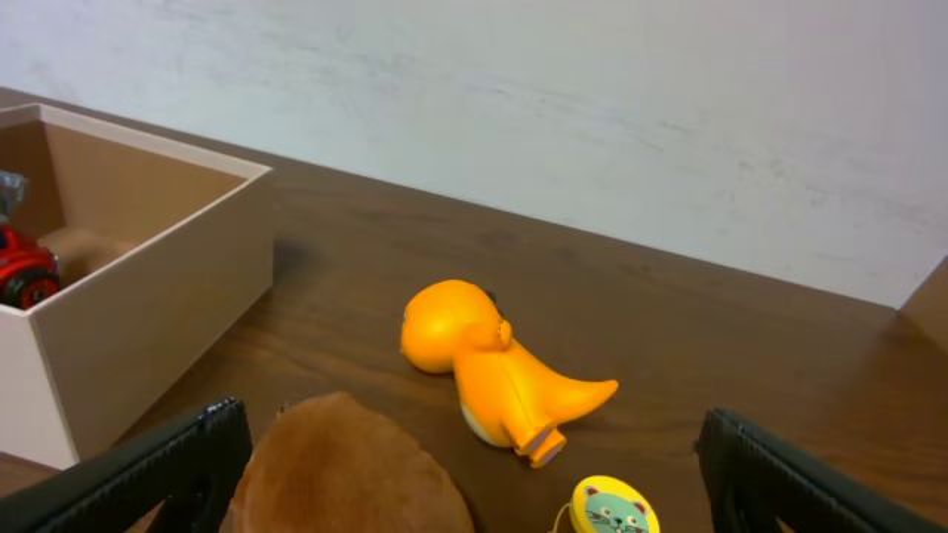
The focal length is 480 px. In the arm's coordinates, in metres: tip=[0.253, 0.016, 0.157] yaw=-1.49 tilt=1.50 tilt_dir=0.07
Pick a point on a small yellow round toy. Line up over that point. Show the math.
Small yellow round toy: pixel (611, 510)
Spot straight below the gripper: below the picture
Error right in the picture ≈ 0.106 m
Error up in the picture ≈ 0.102 m
Picture right, in the arm's axes = (cos(yaw), sin(yaw)) = (cos(-1.49), sin(-1.49)) = (0.081, -0.997)
Picture up, in the arm's axes = (-sin(yaw), cos(yaw)) = (0.997, 0.081)
Move = error right · picture right + error up · picture up = 0.106 · (0.081, -0.997) + 0.102 · (0.997, 0.081) = (0.110, -0.097) m
Target = tip + move = (0.253, 0.016) + (0.110, -0.097) = (0.363, -0.081) m
Distance to move = √(0.110² + (-0.097)²) = 0.147 m
Lined up before moving (within 0.02 m)? 0.147 ≥ 0.02, so no
